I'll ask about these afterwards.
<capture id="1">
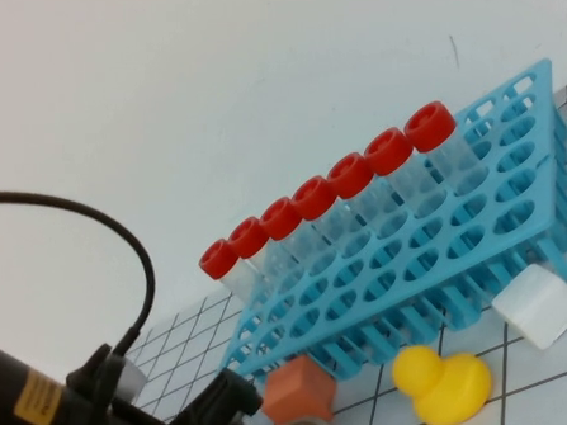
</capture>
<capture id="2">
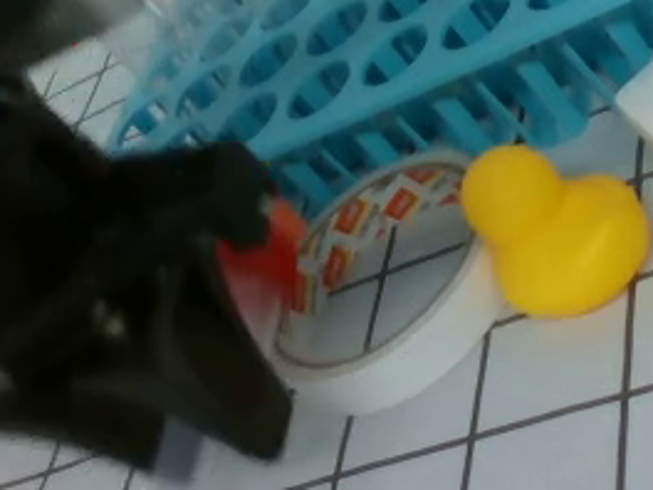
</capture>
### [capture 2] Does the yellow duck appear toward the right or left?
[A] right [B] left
[A]

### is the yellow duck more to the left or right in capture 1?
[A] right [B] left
[A]

